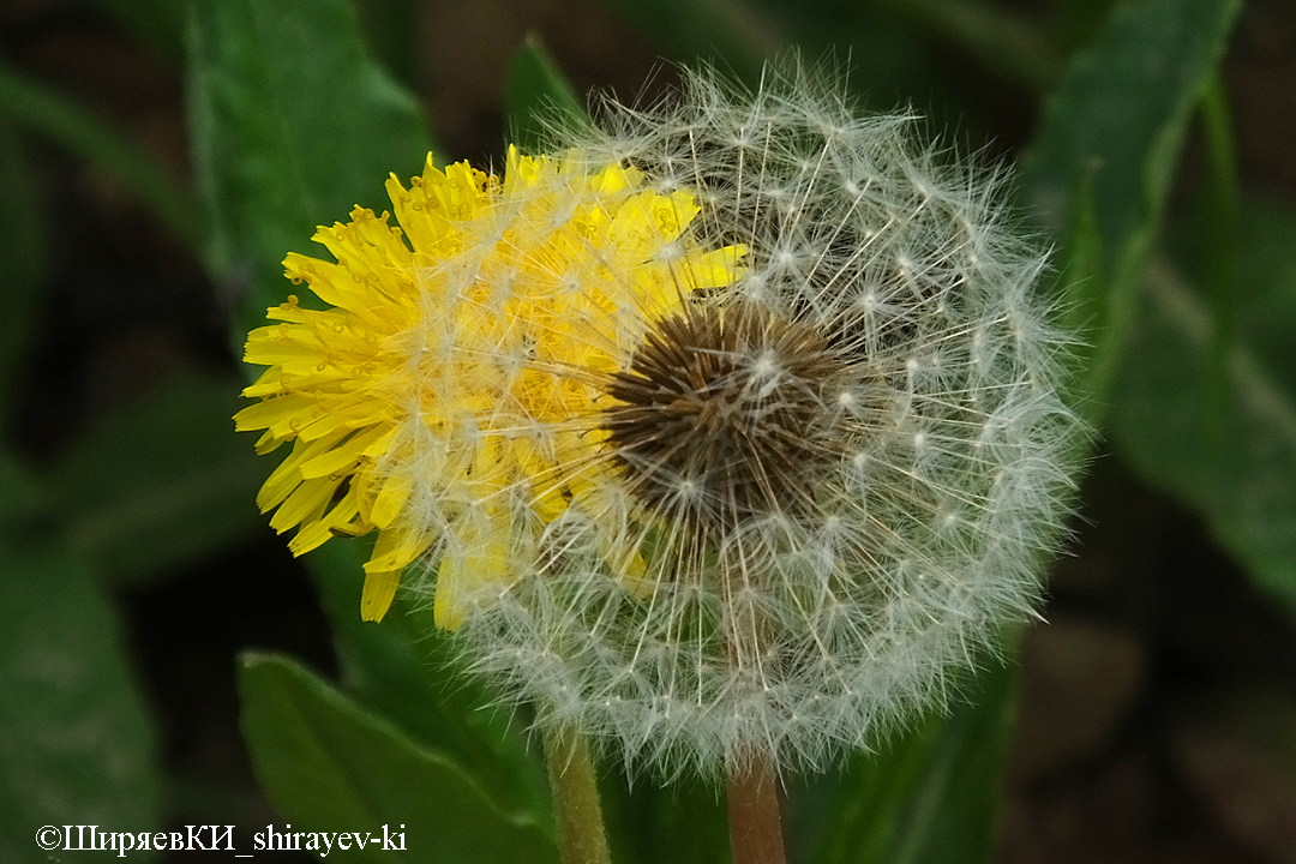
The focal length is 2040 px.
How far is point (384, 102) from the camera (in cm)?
18.6
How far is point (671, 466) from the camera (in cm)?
14.5
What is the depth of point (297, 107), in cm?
18.2
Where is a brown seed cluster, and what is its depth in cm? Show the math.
Pixel: (725, 414)
Edge pixels: (627, 472), (833, 353)
Size in the image = √((833 - 627)² + (472 - 353)²) = 238 px
Real size ≈ 1.7 cm
Distance from the camera = focal length · real size / size in the image = 2040 · 1.7 / 238 = 14.6 cm
